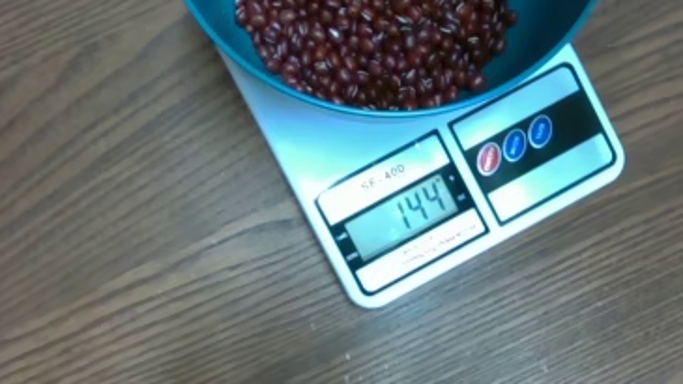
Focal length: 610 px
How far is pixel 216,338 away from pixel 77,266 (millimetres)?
79 millimetres
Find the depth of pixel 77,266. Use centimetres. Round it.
30 centimetres
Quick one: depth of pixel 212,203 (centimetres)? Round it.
31 centimetres
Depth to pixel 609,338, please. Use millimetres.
299 millimetres
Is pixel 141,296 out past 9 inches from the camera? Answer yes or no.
yes
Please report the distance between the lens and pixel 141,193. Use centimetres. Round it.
31 centimetres
